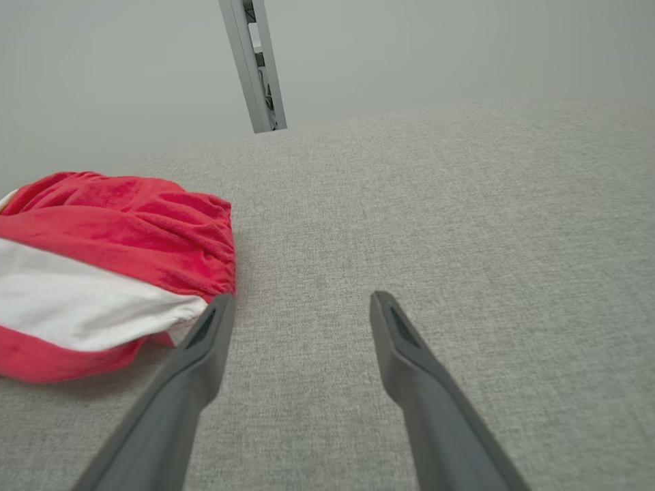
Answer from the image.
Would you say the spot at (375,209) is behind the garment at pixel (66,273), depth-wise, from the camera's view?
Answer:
yes
